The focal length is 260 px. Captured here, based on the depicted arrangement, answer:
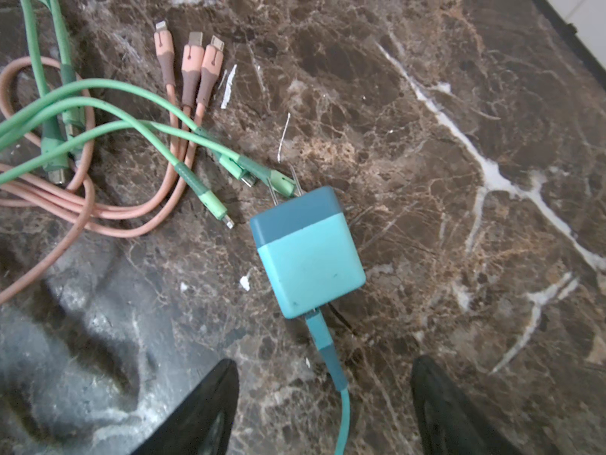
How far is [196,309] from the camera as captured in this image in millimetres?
136

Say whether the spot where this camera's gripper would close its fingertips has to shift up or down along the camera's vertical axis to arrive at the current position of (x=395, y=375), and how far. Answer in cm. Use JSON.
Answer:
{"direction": "down", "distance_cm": 2.2}

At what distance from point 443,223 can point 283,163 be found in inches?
3.73

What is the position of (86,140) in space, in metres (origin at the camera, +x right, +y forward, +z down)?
(-0.107, 0.137, -0.041)

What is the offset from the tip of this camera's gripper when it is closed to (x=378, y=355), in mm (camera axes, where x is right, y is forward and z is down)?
(32, 35, 12)

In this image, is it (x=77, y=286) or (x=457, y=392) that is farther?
(x=77, y=286)

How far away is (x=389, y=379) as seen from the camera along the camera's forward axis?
0.128 metres

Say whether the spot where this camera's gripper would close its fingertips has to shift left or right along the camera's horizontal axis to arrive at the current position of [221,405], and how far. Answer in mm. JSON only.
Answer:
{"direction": "left", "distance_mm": 33}

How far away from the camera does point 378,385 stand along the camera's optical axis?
12.8 cm

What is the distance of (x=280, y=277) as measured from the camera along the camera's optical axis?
0.111 meters

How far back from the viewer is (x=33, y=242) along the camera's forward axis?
0.471ft

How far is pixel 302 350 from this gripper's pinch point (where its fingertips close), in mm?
39

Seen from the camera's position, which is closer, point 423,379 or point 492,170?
point 423,379

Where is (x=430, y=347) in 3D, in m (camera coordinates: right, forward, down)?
(0.068, 0.129, 0.059)

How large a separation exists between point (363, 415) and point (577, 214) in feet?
0.526

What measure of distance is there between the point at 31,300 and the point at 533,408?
0.858 feet

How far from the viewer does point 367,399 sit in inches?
5.02

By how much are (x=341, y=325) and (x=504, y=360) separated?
0.291ft

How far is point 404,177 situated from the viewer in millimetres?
140

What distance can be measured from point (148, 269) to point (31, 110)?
85 mm

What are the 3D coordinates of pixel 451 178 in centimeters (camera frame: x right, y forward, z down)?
(8.6, 13.9, -2.7)

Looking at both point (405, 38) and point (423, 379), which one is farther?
point (405, 38)

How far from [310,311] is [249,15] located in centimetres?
16.2

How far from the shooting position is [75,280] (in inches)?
5.52

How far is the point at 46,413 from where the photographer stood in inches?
5.26
